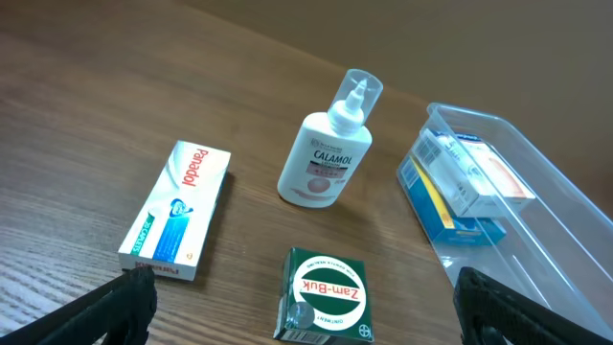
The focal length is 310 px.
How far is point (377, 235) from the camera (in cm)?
31.7
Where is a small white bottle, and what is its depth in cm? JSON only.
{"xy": [332, 142], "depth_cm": 25.1}
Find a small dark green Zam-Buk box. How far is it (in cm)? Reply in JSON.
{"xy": [324, 305], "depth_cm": 21.8}
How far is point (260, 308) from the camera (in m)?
0.229
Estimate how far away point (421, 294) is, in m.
0.284
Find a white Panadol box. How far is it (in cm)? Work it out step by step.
Location: (165, 239)
Endpoints: (145, 201), (208, 220)
Size in the image = sqrt((208 - 145)^2 + (220 - 201)^2) = 66 px
Real size: about 4.9 cm
Depth = focal length * real size / size in the image = 310 * 4.9 / 66 = 23.0 cm
